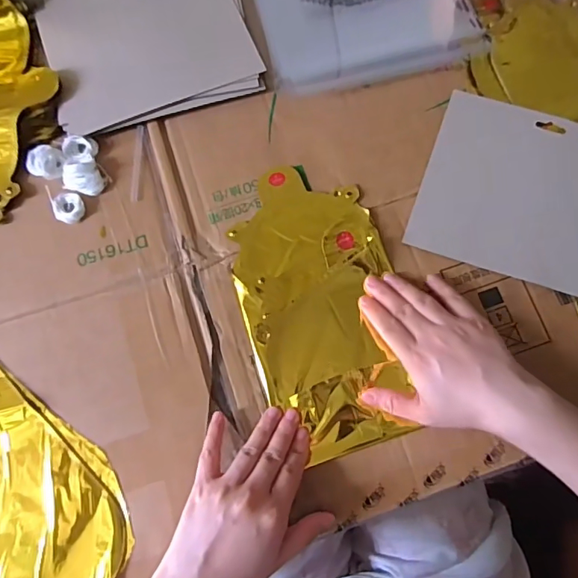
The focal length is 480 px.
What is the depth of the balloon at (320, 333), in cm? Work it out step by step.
Endpoints: (279, 168), (360, 448)
Physical span ≈ 25.4 cm
Span in pixels = sqrt((360 - 279)^2 + (448 - 168)^2) = 291 px
Distance = focal length * physical span / span in pixels = 480 * 25.4 / 291 = 41.9 cm
